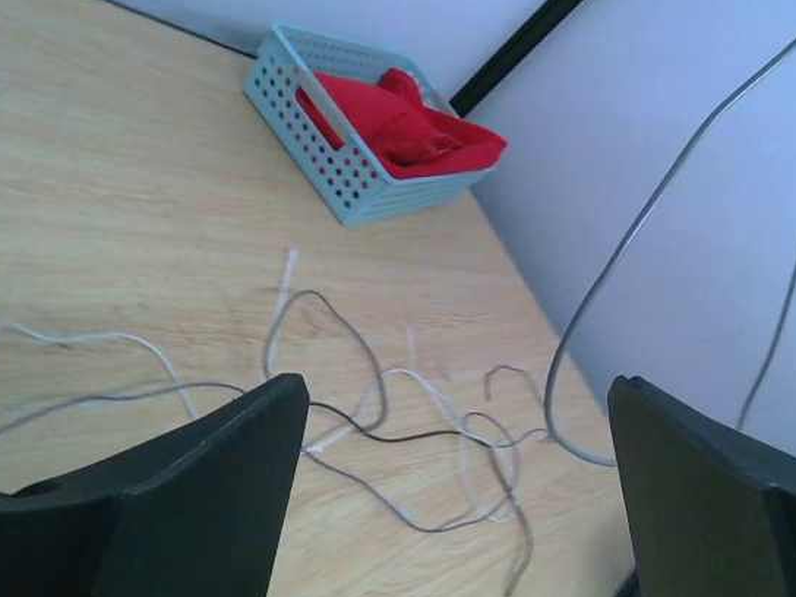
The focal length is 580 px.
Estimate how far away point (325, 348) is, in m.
0.48
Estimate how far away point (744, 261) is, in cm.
76.3
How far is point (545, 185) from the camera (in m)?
0.92
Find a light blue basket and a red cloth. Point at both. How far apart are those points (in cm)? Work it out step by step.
Light blue basket: pixel (360, 192), depth ≈ 57.7 cm
Red cloth: pixel (419, 141), depth ≈ 61.2 cm
Gap in the image plane ≈ 8.5 cm
Depth gap = 61.2 − 57.7 = 3.5 cm
Straight-line distance = √(gap in the image plane² + depth gap²) = √(8.5² + 3.5²) = 9.2 cm
